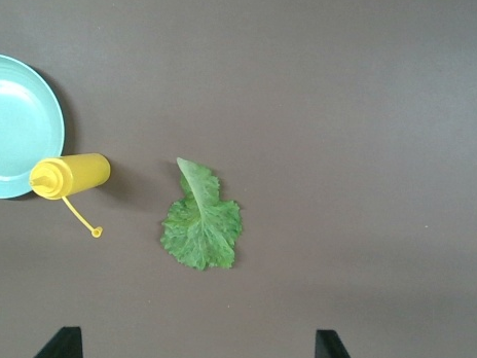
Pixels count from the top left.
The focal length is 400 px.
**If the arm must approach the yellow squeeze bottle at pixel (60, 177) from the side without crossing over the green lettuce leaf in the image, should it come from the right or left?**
left

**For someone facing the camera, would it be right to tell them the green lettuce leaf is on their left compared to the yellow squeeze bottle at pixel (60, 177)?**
yes

